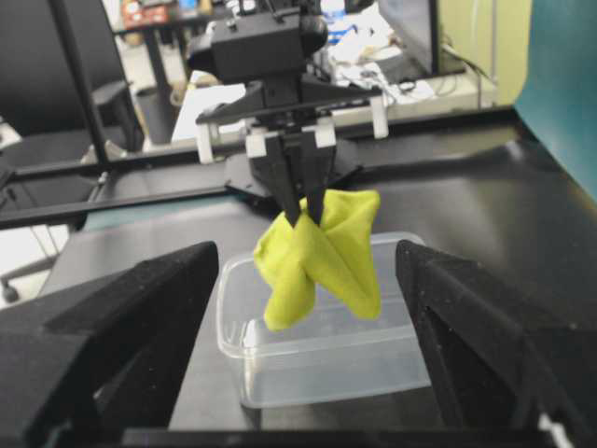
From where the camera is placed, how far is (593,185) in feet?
2.357

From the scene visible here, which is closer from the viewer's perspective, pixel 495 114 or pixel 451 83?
pixel 495 114

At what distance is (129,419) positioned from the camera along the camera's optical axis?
0.116 meters

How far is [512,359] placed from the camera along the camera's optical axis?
8.6 cm

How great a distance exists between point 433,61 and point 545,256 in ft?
1.788

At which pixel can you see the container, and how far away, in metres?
[322, 358], 0.480 metres

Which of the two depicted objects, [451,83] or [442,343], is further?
[451,83]

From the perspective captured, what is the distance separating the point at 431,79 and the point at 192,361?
34.63 inches

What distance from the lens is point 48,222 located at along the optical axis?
2.707 ft

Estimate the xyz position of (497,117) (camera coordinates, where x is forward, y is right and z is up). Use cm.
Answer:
(94.0, 31.5, 17.9)

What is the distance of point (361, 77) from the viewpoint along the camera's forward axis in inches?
51.08

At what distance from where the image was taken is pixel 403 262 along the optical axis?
0.482 feet

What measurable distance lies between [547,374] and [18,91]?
5.871ft

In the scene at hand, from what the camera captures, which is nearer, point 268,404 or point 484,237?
point 268,404

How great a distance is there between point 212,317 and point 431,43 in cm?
69.6

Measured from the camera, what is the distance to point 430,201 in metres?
0.770

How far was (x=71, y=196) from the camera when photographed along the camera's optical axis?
1.020 m

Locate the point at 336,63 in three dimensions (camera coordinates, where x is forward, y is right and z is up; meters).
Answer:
(1.387, 0.095, 0.388)
